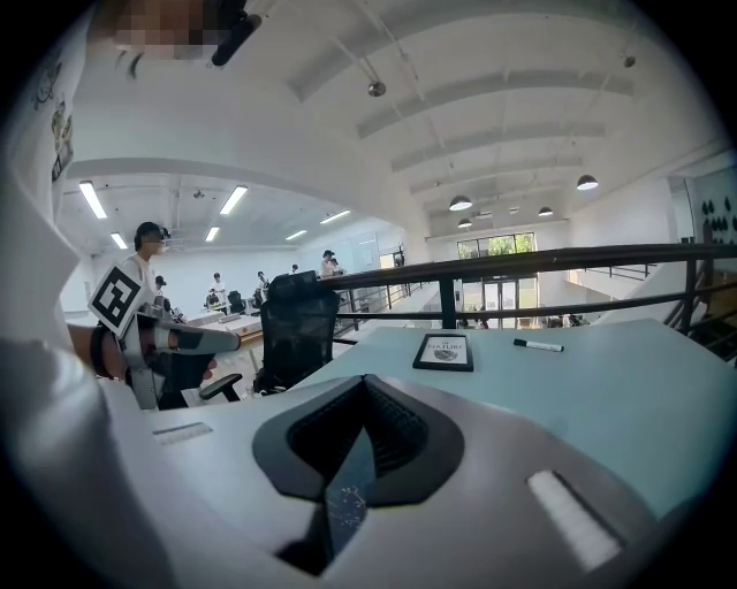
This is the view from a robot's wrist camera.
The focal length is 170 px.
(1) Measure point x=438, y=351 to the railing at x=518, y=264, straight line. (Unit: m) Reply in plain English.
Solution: ~0.44m
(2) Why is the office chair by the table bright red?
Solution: The office chair by the table is actually black, not red.
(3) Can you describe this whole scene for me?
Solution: A gripper with dark jaws holds a thin, dark blue item beside a pale blue-green table that has a black-framed item and a marker on it. A black office chair and a dark railing stand nearby, and several people are in the background on the left. The room is large and white, with a high curved ceiling, hanging lamps and a tall window at the far end.
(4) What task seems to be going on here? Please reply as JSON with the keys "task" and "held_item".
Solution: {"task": "handling a thin, flat item with a gripper at a table", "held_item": "thin dark blue piece with a light speckled pattern"}
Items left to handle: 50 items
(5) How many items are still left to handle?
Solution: There are 50 items left to handle.
